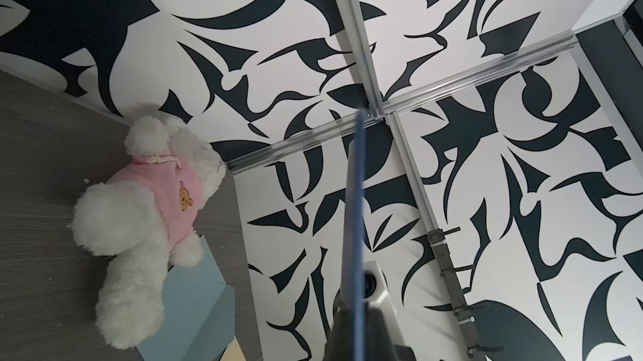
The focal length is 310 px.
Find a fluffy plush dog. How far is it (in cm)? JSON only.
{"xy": [133, 216], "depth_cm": 31.1}
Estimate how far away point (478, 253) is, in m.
0.726
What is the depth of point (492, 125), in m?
0.800
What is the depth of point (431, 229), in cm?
73.7
